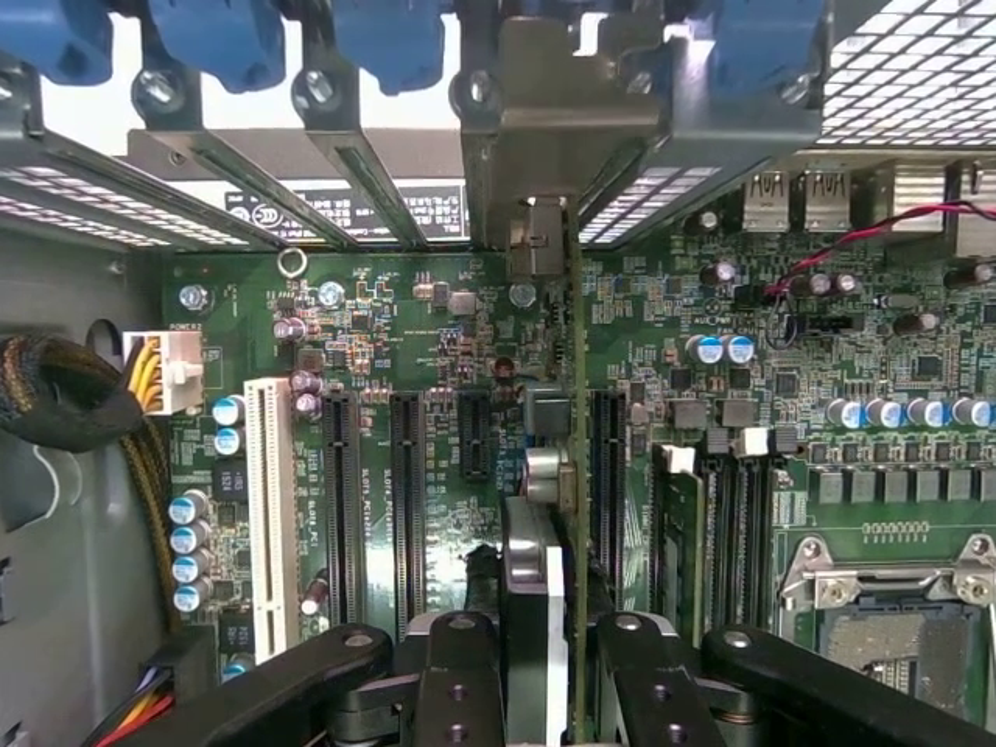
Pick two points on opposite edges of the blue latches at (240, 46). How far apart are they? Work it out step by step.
Real size ≈ 1.3 cm
Edges: (165, 46), (284, 46)
Apparent size = 284 - 165 = 119 px
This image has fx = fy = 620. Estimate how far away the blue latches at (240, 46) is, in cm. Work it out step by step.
Depth = focal length * real size / apparent size = 620 * 1.3 / 119 = 6.8 cm
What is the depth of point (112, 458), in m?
0.172
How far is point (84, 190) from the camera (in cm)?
10.7
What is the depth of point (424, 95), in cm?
7.8
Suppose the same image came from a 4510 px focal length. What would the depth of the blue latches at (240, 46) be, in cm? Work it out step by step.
Depth = focal length * real size / apparent size = 4510 * 1.3 / 119 = 49.3 cm
